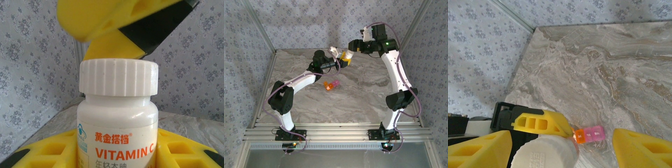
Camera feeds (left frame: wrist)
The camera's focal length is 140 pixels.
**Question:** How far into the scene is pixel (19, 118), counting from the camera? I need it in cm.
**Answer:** Approx. 44.1 cm.

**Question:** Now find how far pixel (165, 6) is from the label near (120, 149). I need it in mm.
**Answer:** Approx. 64 mm.

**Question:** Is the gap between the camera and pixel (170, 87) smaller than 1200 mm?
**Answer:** Yes.

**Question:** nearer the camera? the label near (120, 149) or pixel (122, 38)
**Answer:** The label near (120, 149).

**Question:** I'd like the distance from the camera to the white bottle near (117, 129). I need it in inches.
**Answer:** Approx. 2.2 in.

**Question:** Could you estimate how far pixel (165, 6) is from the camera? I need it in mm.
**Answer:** Approx. 59 mm.

